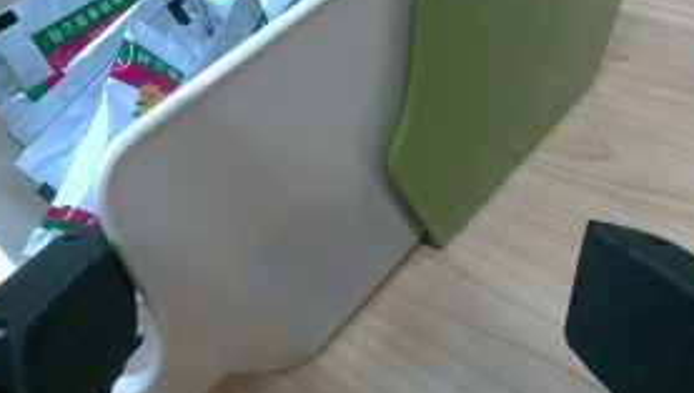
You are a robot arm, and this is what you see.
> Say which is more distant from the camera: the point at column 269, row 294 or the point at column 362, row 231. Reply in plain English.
Comparing how far the point at column 269, row 294 and the point at column 362, row 231 are from the camera, the farther is the point at column 362, row 231.
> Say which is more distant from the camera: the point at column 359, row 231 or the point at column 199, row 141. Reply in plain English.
Comparing how far the point at column 359, row 231 and the point at column 199, row 141 are from the camera, the farther is the point at column 359, row 231.
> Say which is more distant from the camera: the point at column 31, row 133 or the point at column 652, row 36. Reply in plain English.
Comparing how far the point at column 31, row 133 and the point at column 652, row 36 are from the camera, the farther is the point at column 652, row 36.
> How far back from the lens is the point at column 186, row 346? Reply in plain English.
The depth of the point at column 186, row 346 is 102mm.
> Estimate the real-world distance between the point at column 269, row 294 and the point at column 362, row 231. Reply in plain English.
The point at column 269, row 294 and the point at column 362, row 231 are 39mm apart.
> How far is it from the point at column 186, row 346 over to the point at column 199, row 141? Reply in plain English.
A string stretched from the point at column 186, row 346 to the point at column 199, row 141 would measure 45mm.
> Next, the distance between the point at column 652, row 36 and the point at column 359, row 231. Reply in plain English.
The real-world distance between the point at column 652, row 36 and the point at column 359, row 231 is approximately 206mm.
